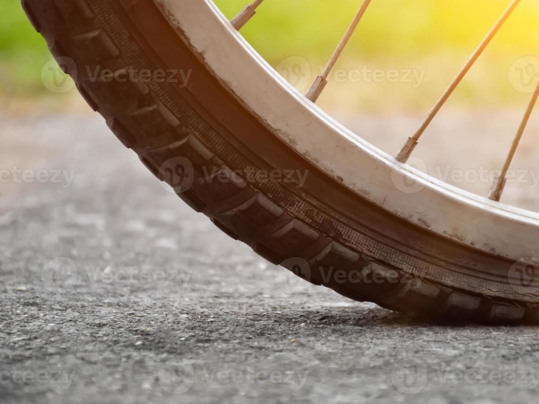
(1) Please tell me how long the worn tread block at pixel (251, 218) is.
Solution: 0.024 m
(2) In this picture, how far from the camera is the worn tread block at pixel (251, 218)?
Solution: 0.419 m
